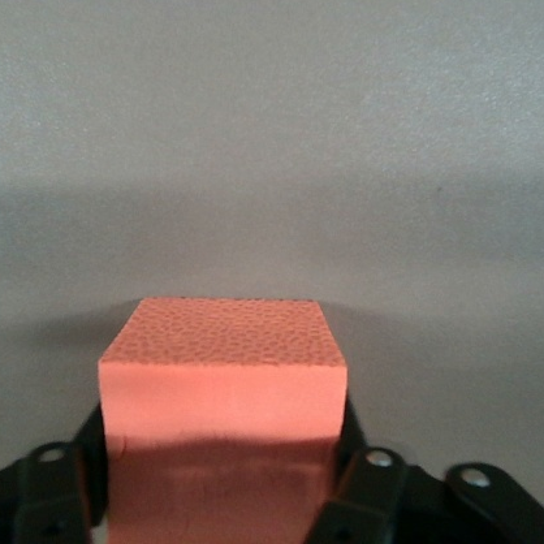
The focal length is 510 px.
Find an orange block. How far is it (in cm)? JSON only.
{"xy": [223, 391], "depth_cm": 12.1}
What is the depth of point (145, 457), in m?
0.125
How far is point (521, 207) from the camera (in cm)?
17.1
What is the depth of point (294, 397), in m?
0.122
